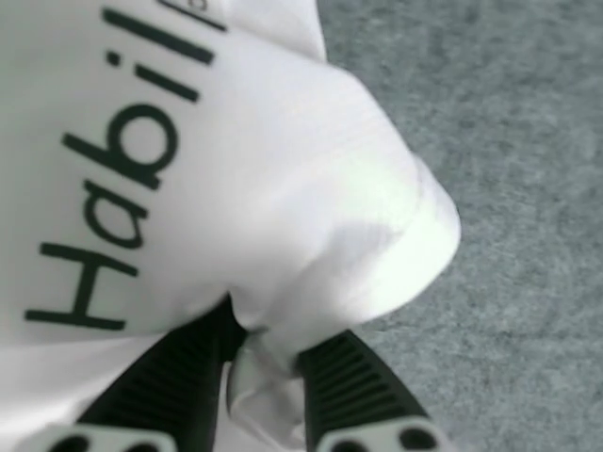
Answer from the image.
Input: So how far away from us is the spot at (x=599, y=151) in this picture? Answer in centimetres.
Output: Looks like 14.9 cm.
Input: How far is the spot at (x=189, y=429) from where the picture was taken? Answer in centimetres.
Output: That's 8.1 cm.
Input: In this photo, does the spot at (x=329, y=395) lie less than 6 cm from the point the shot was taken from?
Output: nope
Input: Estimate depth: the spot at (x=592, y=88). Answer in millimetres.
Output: Roughly 146 mm.
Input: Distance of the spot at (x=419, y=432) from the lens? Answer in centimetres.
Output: Depth: 7.6 cm.
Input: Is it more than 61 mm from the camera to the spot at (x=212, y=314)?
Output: yep
